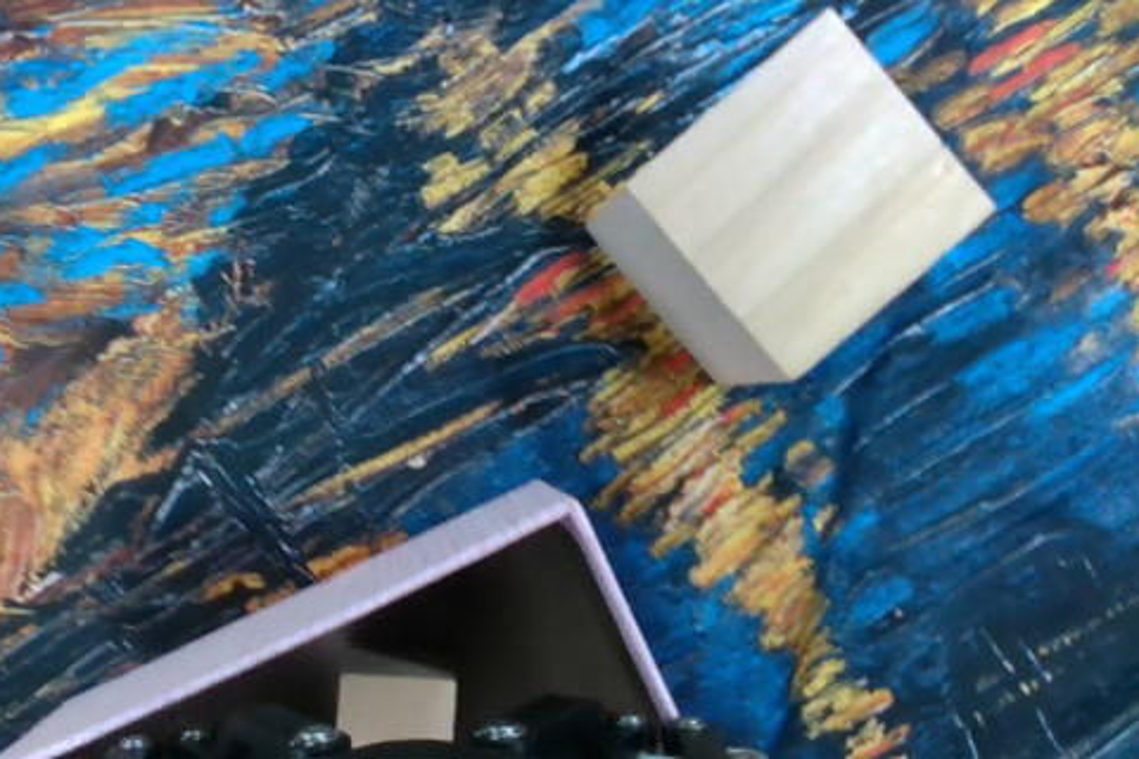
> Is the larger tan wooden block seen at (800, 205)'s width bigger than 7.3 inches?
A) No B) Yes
A
